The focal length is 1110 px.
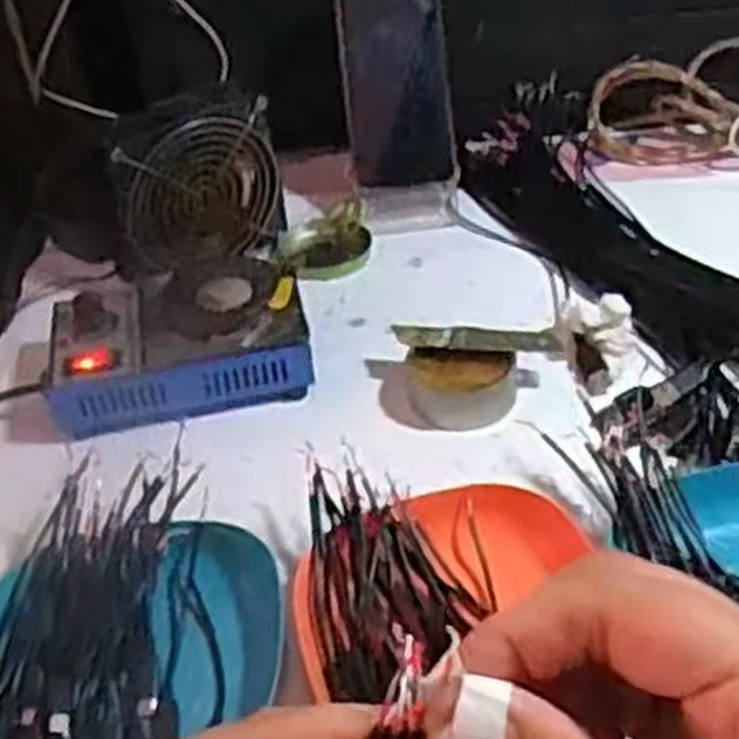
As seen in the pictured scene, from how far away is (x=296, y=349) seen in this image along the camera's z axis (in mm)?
652

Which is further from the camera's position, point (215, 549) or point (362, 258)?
point (362, 258)

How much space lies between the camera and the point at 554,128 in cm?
86.2

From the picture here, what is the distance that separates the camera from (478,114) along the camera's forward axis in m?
0.86

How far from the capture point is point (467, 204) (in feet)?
2.65

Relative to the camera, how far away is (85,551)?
0.54 m

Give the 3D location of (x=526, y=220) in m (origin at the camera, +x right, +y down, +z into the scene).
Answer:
(0.114, -0.108, 0.796)

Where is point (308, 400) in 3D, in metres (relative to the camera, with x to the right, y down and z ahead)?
(-0.036, 0.018, 0.663)

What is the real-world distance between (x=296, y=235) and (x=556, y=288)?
0.620 ft

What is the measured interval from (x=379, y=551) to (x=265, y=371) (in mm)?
156

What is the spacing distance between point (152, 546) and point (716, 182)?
19.54 inches

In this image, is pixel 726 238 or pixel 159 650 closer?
pixel 159 650

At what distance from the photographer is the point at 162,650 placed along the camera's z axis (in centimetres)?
52.4

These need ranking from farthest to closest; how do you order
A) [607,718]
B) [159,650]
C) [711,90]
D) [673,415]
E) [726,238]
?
[711,90]
[726,238]
[673,415]
[159,650]
[607,718]

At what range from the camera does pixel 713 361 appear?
62.9 cm

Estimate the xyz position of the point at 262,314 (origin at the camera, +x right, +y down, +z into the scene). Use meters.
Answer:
(-0.062, -0.032, 0.647)

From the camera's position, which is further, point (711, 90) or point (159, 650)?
point (711, 90)

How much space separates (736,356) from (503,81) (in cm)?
33.3

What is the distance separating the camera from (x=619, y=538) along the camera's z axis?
1.732 ft

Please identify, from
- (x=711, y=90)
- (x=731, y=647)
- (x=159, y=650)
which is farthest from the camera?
(x=711, y=90)

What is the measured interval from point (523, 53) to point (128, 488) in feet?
1.58

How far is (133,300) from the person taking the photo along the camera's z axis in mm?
680

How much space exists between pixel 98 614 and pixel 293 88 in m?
0.47
